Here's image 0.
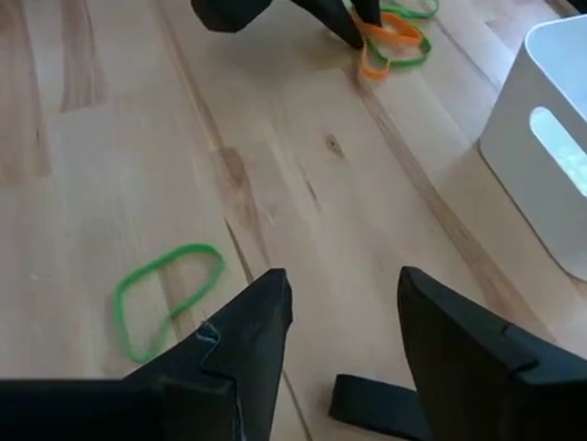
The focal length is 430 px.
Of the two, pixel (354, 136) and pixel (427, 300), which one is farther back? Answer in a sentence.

Pixel (354, 136) sits farther back.

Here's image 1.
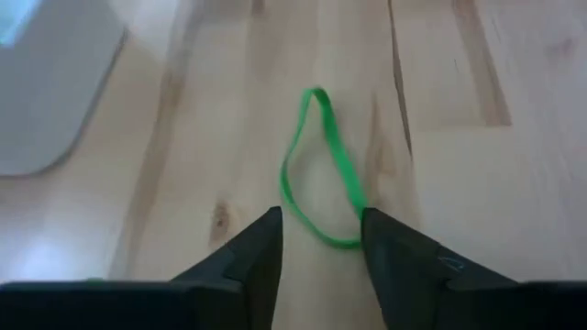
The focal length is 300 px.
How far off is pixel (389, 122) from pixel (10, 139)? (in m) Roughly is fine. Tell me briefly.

Approximately 0.18 meters.

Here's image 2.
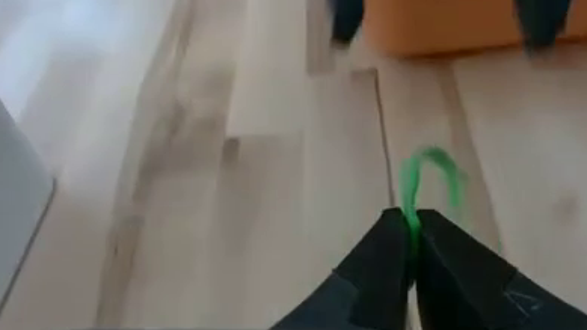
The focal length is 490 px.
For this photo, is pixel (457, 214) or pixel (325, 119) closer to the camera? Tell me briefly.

Pixel (457, 214), by the look of it.

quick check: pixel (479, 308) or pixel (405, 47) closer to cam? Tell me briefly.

Pixel (479, 308), by the look of it.

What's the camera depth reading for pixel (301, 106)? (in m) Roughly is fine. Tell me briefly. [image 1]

Approximately 0.15 meters.

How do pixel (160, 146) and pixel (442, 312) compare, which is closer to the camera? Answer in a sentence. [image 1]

I'd say pixel (442, 312).

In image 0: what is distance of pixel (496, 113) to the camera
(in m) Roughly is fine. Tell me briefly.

0.26 meters.

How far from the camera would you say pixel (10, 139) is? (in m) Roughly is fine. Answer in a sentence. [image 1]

Its depth is about 0.14 meters.

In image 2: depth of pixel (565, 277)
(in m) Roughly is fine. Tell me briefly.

About 0.18 meters.

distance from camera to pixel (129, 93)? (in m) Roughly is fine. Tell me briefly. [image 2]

0.31 meters from the camera.

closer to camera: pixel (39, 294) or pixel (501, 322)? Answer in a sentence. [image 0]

The closer one is pixel (501, 322).

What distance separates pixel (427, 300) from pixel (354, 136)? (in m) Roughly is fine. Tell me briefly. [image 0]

0.22 meters or so.

